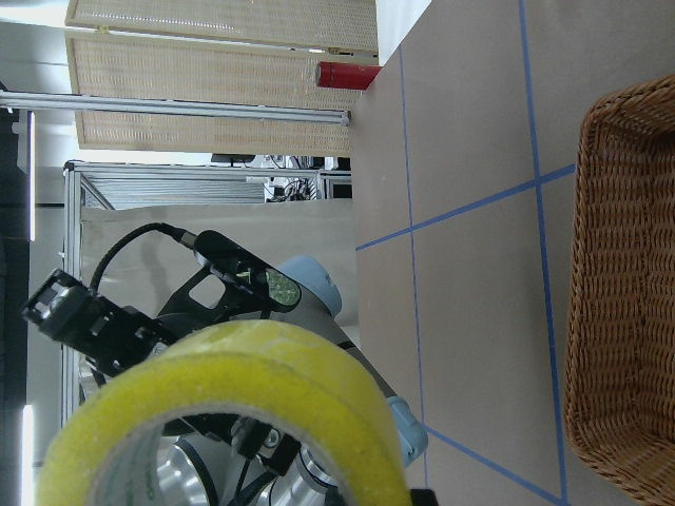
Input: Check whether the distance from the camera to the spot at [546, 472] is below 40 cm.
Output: no
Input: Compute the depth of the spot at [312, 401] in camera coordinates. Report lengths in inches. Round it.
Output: 4 in
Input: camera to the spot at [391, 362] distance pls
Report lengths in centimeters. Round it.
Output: 115 cm
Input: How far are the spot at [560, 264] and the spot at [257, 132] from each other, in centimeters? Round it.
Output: 146 cm
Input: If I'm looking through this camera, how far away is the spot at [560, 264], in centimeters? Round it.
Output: 59 cm
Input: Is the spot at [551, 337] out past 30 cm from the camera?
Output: yes
